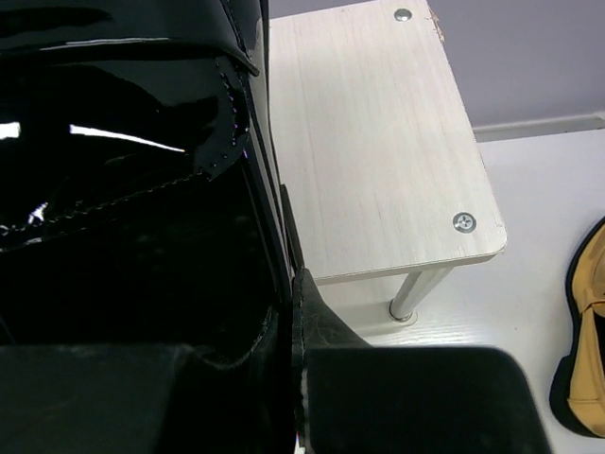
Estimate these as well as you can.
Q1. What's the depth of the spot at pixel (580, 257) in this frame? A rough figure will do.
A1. The range from the camera to the spot at pixel (580, 257) is 49 centimeters.

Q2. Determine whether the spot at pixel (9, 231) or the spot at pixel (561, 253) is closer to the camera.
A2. Between the spot at pixel (9, 231) and the spot at pixel (561, 253), the one that comes first in depth is the spot at pixel (9, 231).

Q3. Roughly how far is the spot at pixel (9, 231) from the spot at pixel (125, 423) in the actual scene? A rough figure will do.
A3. From the spot at pixel (9, 231) to the spot at pixel (125, 423) it is 10 centimeters.

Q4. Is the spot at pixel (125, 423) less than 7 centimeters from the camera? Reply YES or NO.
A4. YES.

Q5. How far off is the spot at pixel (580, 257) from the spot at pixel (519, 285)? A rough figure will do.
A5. The spot at pixel (580, 257) lies at a distance from the spot at pixel (519, 285) of about 8 centimeters.

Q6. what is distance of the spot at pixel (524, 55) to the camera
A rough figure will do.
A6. Along the camera's viewing axis, the spot at pixel (524, 55) is 48 centimeters out.

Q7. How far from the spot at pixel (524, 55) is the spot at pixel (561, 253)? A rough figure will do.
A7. The real-world distance between the spot at pixel (561, 253) and the spot at pixel (524, 55) is approximately 27 centimeters.

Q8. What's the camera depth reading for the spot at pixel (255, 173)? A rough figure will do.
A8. The camera is separated from the spot at pixel (255, 173) by 11 centimeters.

